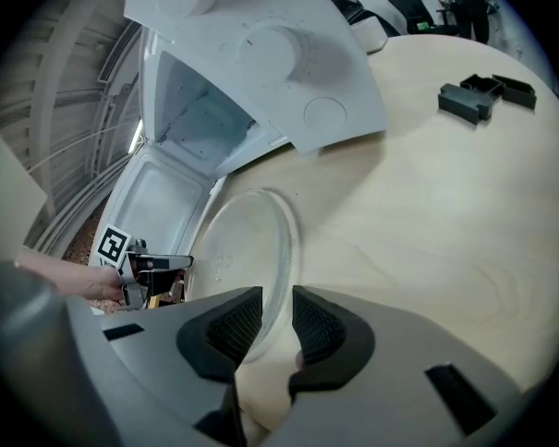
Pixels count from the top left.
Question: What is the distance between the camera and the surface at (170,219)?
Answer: 320 mm.

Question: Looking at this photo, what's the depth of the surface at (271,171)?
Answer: 219 mm.

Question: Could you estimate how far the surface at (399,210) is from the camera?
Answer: 78 mm.

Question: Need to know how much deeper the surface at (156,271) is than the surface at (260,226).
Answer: 45 mm.

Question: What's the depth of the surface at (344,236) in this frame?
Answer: 100 mm.

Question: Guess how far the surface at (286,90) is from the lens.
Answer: 82 mm.

